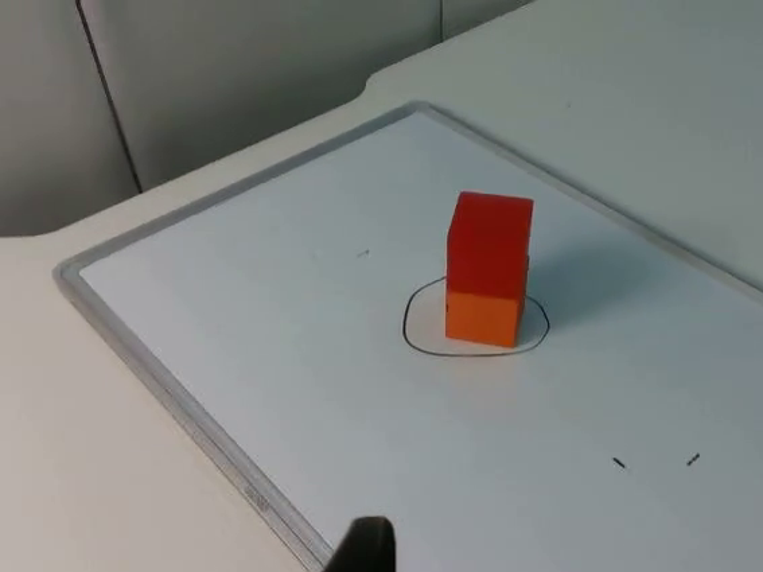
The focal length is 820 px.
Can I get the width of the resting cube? The width of the resting cube is 5.3 centimetres.
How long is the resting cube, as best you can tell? From one end to the other, the resting cube is roughly 10.5 centimetres.
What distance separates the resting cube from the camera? Along the camera's viewing axis, the resting cube is 52.5 centimetres out.
